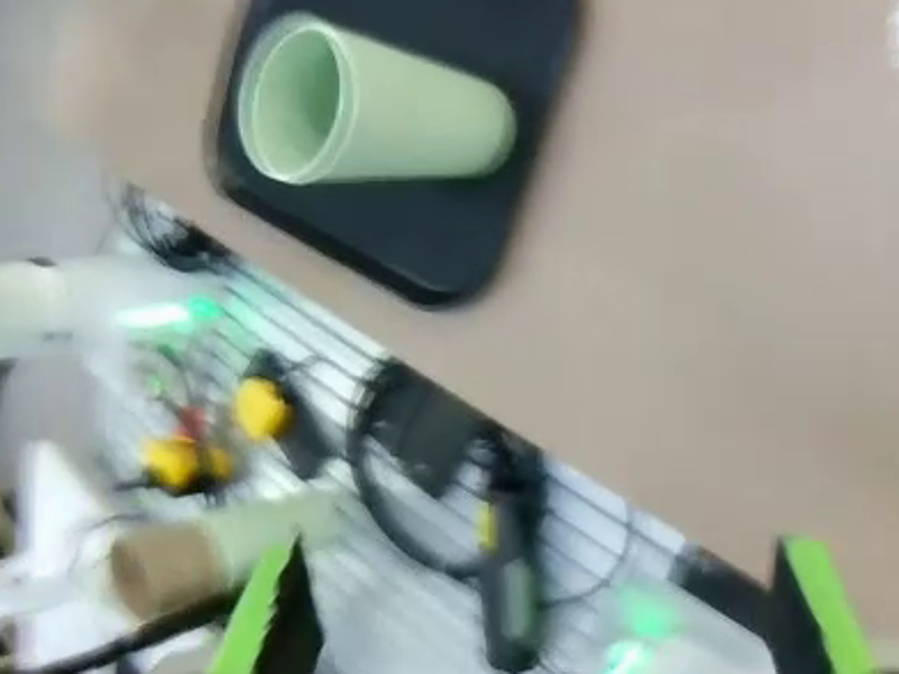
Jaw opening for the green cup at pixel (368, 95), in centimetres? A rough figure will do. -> 8 centimetres or so.
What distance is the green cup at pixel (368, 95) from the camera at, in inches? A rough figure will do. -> Its depth is about 16 inches.
